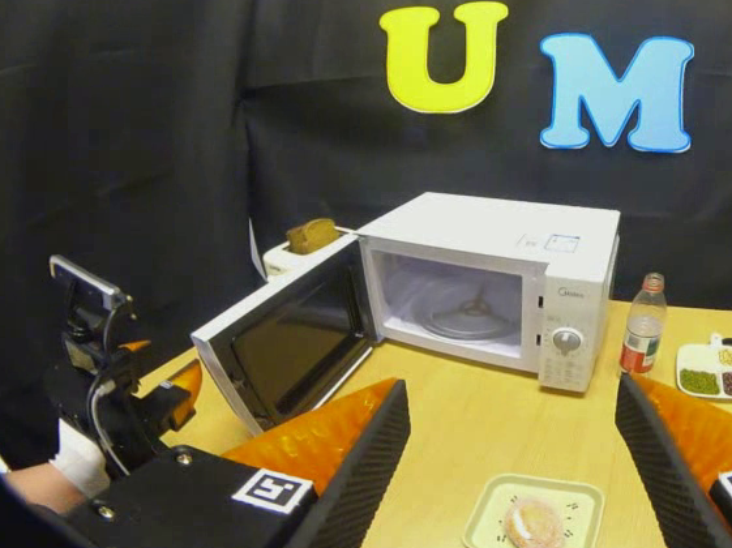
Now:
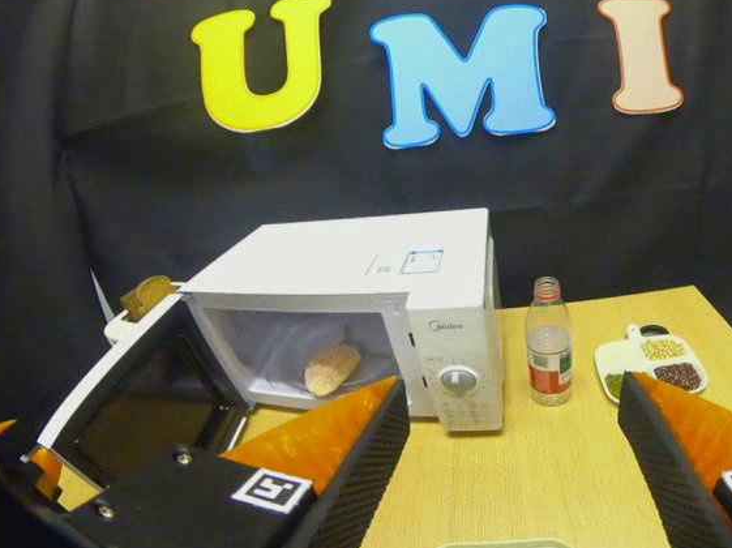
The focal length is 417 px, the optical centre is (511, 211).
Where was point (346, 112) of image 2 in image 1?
[510, 109]
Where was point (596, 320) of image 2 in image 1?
[688, 324]
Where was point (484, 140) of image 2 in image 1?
[626, 152]
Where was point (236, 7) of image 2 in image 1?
[422, 3]
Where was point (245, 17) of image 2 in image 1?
[431, 14]
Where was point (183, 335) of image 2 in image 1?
[350, 269]
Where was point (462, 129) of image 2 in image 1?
[609, 140]
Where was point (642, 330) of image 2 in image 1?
[723, 340]
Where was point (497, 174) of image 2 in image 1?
[632, 183]
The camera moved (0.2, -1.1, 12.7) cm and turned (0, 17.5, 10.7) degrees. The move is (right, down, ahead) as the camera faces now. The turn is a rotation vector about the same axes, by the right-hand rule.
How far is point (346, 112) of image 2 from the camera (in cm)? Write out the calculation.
Same point in image 1: (510, 109)
Lens distortion: too large to triangulate
Depth by eye ≈ 77.6 cm
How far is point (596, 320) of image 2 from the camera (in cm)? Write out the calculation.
Same point in image 1: (688, 324)
Lens distortion: too large to triangulate
Depth by eye ≈ 71.9 cm
